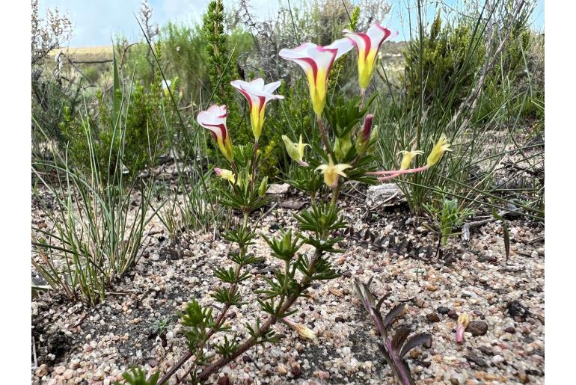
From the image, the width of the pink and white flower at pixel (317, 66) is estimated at 1.2 inches.
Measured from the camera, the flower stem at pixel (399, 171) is 9.8 inches away.
